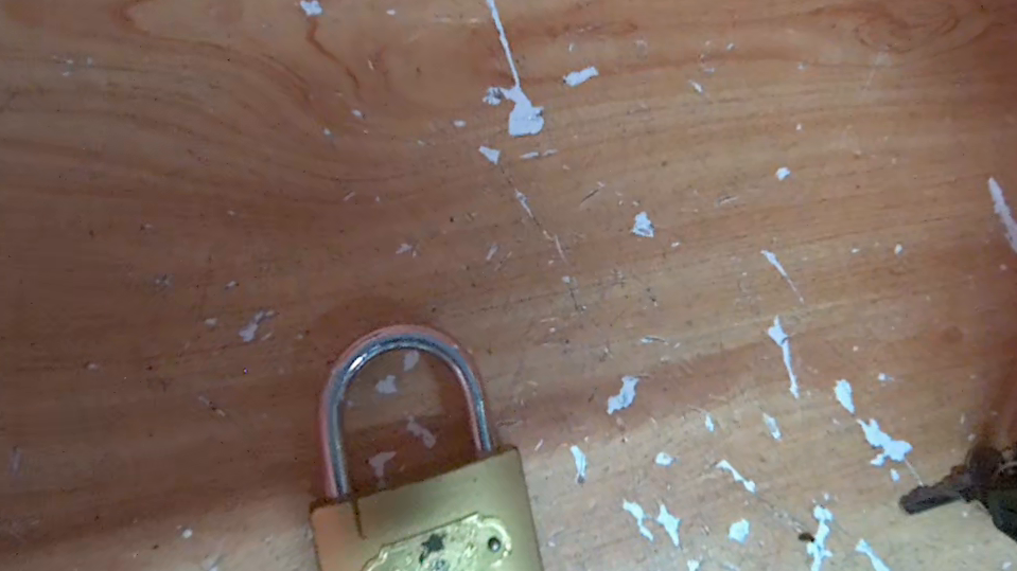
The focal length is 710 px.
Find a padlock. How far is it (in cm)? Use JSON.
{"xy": [430, 550], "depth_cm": 15.9}
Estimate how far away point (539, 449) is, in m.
0.187
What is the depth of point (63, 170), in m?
0.158
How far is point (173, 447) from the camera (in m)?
0.160
